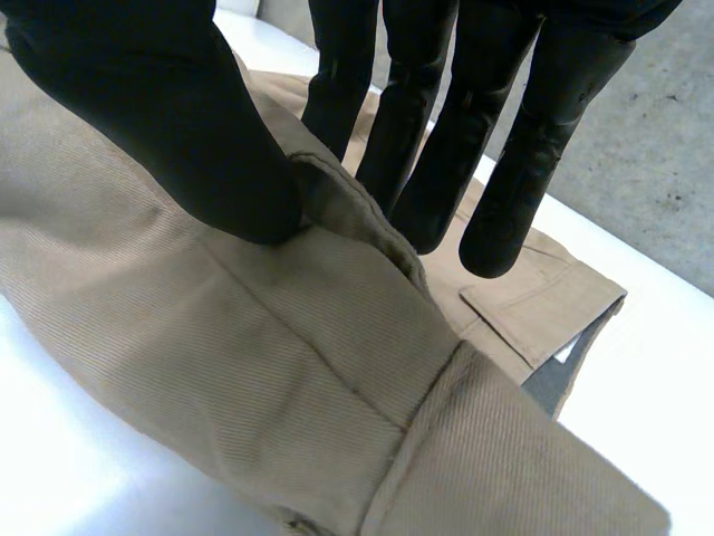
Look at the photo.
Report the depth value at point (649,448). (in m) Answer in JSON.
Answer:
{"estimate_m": 0.241}
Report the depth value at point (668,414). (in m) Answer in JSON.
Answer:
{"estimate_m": 0.277}
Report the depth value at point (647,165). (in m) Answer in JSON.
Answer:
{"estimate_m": 0.544}
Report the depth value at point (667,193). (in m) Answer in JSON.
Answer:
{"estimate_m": 0.538}
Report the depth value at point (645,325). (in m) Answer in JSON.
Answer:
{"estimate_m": 0.382}
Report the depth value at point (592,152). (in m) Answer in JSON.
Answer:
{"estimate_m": 0.577}
